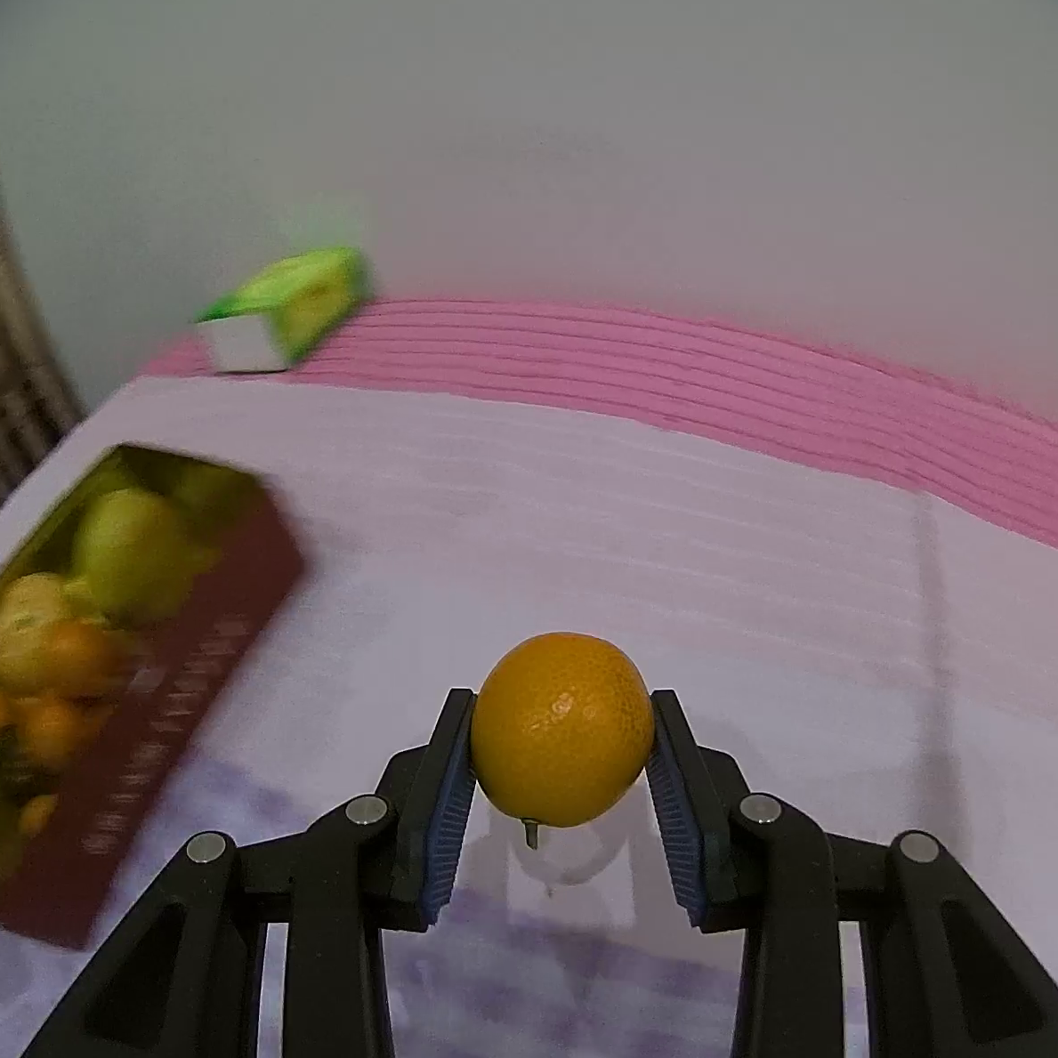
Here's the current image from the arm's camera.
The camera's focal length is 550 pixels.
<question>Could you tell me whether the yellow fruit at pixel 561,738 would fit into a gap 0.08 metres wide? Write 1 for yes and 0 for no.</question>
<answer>1</answer>
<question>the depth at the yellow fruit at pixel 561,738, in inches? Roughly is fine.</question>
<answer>4</answer>
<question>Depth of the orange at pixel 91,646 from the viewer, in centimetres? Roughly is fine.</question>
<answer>19</answer>
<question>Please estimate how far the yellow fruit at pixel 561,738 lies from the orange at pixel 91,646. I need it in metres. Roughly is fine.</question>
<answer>0.24</answer>
